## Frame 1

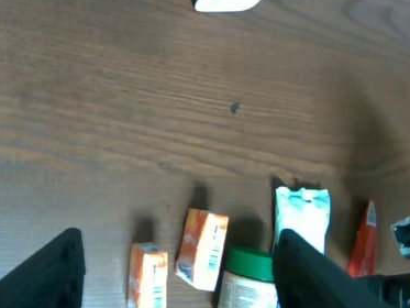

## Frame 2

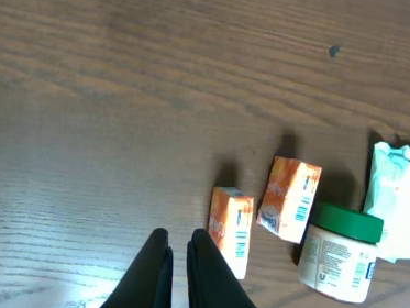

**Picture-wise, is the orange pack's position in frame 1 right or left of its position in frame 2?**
left

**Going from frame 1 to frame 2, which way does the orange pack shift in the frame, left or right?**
right

